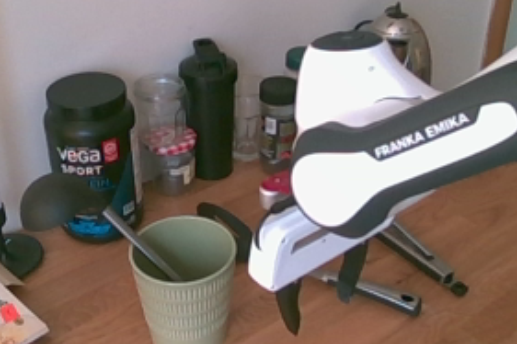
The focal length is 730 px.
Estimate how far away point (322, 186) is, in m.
0.592
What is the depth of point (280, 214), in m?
0.736
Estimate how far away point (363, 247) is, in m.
0.845
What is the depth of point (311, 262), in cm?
77.8
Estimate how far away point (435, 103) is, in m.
0.517
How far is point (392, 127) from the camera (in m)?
0.543
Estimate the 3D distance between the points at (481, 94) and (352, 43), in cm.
20.1
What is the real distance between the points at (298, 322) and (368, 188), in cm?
30.8
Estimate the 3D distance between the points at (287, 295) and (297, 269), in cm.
4.8
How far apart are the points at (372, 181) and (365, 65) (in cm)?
14.0
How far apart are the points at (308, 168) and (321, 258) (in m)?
0.215
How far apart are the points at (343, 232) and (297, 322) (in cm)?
25.4
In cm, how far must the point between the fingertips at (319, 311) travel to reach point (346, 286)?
4.5
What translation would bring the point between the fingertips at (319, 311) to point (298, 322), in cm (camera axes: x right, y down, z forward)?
-2.8, 0.4, -3.9
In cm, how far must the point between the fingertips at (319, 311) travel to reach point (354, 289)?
5.0
